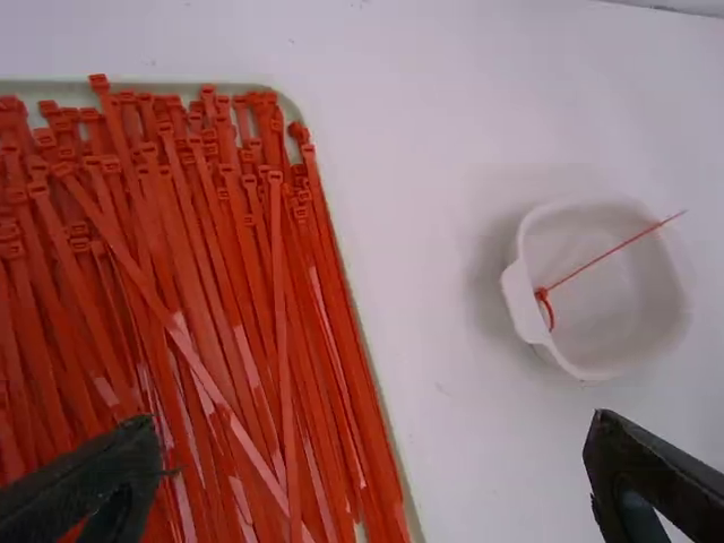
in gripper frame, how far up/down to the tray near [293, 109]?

up: 1.6 inches

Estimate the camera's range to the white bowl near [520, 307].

12.4 inches

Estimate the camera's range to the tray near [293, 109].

12.6 inches

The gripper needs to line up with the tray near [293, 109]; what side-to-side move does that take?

left: 2.3 inches

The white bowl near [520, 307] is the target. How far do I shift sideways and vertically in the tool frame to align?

right: 4.2 inches, down: 3.4 inches

